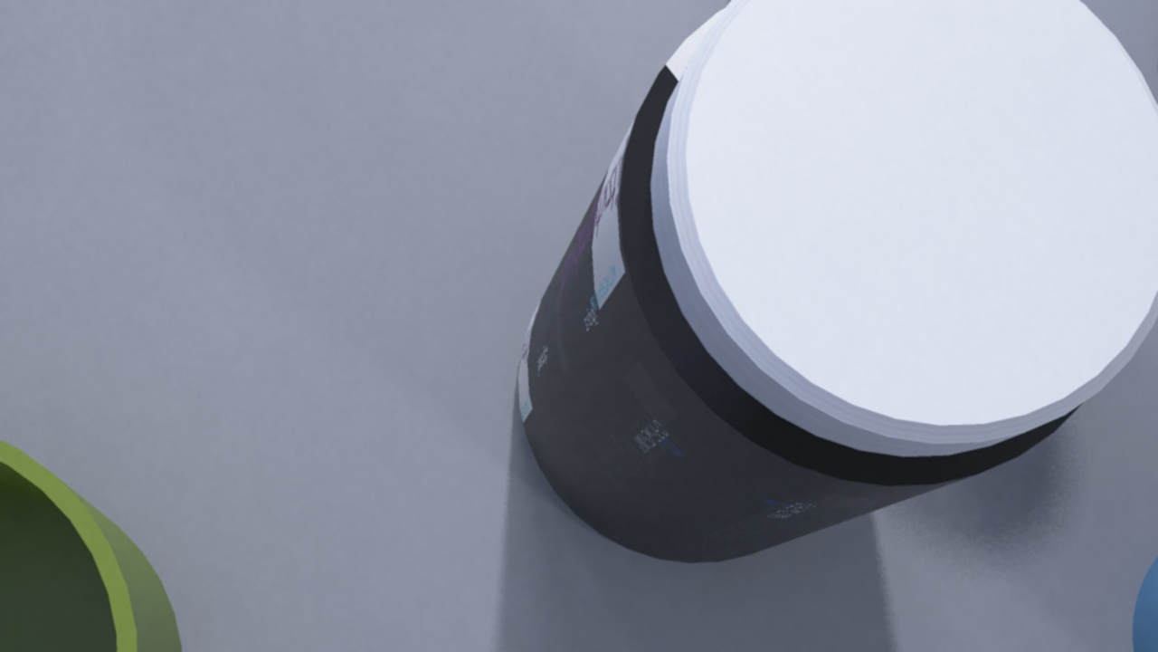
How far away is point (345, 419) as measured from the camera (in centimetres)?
34.3

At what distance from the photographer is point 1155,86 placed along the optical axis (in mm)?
389

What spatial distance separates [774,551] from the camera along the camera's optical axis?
0.350m

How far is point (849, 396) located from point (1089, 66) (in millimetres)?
57

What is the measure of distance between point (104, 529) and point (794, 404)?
12.3 cm

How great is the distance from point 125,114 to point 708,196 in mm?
189

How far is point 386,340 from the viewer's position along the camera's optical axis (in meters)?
0.348

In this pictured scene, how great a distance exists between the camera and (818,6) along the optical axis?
0.692 ft

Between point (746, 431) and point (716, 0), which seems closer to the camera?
point (746, 431)

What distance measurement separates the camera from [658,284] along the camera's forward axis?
0.714ft

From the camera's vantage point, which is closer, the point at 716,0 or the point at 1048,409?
the point at 1048,409

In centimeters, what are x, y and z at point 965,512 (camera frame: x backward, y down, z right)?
(-35.8, 4.1, 8.5)

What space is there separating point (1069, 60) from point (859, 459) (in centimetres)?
5.9

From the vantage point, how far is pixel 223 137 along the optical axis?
35.3 cm

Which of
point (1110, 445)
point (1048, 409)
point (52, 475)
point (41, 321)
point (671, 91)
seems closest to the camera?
point (1048, 409)

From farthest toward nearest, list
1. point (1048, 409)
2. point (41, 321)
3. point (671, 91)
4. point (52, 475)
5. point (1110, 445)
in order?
1. point (1110, 445)
2. point (41, 321)
3. point (52, 475)
4. point (671, 91)
5. point (1048, 409)

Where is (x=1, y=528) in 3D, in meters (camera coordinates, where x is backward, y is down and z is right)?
(-0.324, 0.040, -0.115)

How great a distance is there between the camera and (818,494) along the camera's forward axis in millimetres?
233

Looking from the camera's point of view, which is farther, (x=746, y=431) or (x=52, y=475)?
(x=52, y=475)

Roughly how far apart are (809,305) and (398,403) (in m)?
0.160

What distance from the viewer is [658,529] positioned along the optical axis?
304mm

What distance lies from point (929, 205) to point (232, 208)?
186 mm

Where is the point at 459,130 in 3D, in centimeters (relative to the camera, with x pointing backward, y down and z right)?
(-36.1, -4.3, -2.7)
